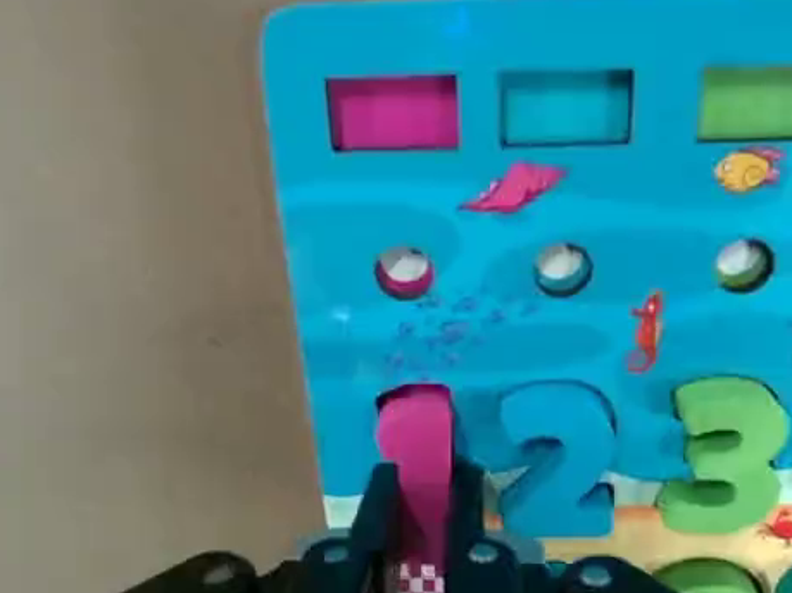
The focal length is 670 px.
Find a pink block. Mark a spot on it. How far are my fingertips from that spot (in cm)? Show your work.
Where the fingertips would meet: pixel (430, 500), depth ≈ 15.6 cm
Pink block: pixel (414, 412), depth ≈ 14.0 cm
Forward = object depth - fingertip depth = 14.0 - 15.6 = -1.6 cm
Right of the fingertips ≈ -0.2 cm
Down from the fingertips ≈ -2.4 cm
Total distance = √(forward² + right² + down²) = √((-1.6)² + (-0.2)² + (-2.4)²) = 2.9 cm
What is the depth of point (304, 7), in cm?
12.0
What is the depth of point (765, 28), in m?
0.120
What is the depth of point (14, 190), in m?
0.140
